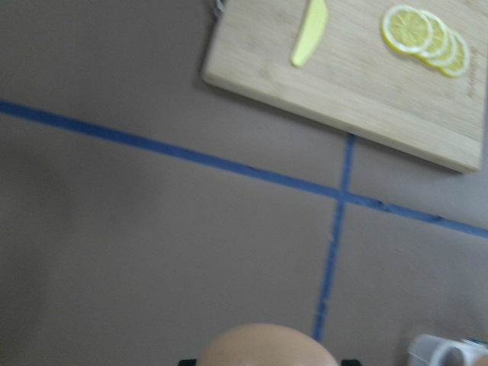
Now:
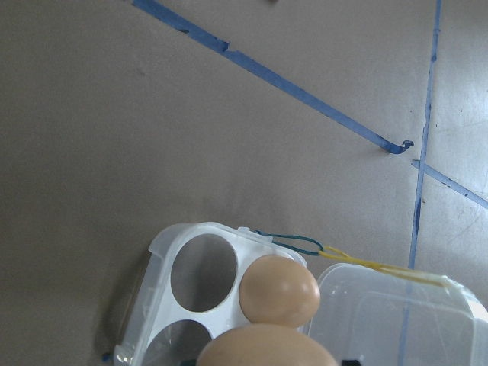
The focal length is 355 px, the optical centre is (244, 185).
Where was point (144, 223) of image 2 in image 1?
[408, 337]
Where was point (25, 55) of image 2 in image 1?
[353, 258]
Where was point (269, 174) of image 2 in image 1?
[470, 295]
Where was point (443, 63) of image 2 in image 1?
out of view
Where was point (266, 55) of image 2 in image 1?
[461, 215]
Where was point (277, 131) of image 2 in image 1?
[472, 264]
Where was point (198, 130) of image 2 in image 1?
[429, 276]
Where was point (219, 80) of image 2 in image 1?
[437, 241]
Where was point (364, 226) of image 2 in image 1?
out of view
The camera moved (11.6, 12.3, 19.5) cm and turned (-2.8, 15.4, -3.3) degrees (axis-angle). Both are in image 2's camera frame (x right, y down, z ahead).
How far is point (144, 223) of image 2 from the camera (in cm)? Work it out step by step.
In image 1: (408, 337)
Lens distortion: small
Without the rotation = (408, 337) rotated by (2.8, -15.4, 3.3) degrees = (293, 312)
Parallax in x = 293 - 144 = 149 px
Pixels from centre = 293 - 244 = 49 px
Depth = (focal length · move right - pixels from centre · move ahead) / parallax = (355 · 11.6 - 49 · 19.5) / 149 = (4118 - 955.5) / 149 = 3162.5 / 149 = 21.2 cm
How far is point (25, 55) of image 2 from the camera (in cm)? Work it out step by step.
In image 1: (353, 258)
Lens distortion: small
Without the rotation = (353, 258) rotated by (2.8, -15.4, 3.3) degrees = (250, 240)
Parallax in x = 250 - 25 = 225 px
Pixels from centre = 250 - 244 = 6 px
Depth = (focal length · move right - pixels from centre · move ahead) / parallax = (355 · 11.6 - 6 · 19.5) / 225 = (4118 - 117) / 225 = 4001 / 225 = 17.8 cm
